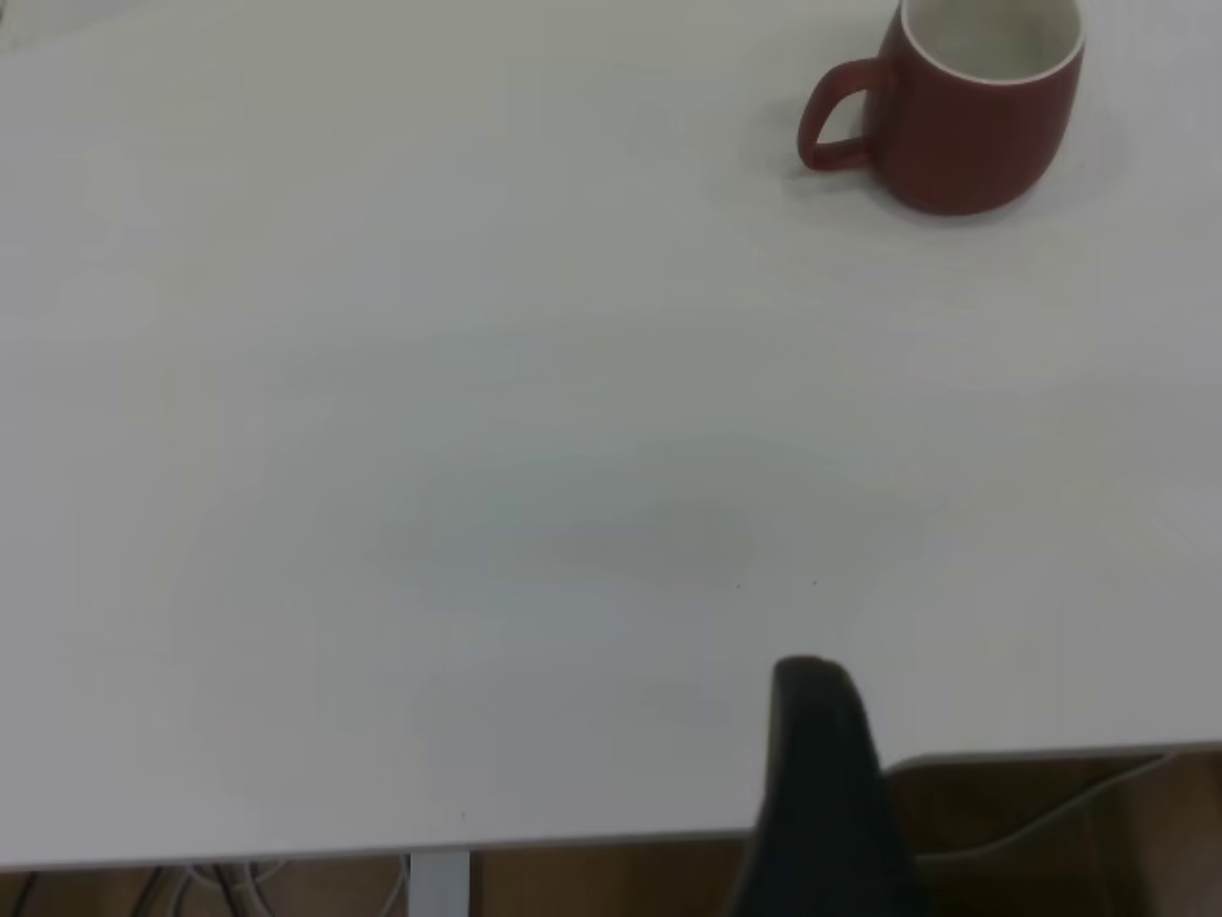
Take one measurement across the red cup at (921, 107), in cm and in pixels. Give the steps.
True size ≈ 11.5 cm
Edges: (806, 107), (1070, 107)
Apparent size = 1070 − 806 = 264 px
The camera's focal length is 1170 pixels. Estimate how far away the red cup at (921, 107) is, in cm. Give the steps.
Distance from the camera = focal length × true size / apparent size = 1170 × 11.5 / 264 = 51.0 cm
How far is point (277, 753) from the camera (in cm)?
47.4
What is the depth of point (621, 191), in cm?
58.9
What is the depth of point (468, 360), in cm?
55.0
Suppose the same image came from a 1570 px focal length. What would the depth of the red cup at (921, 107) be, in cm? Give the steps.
Distance from the camera = focal length × true size / apparent size = 1570 × 11.5 / 264 = 68.4 cm
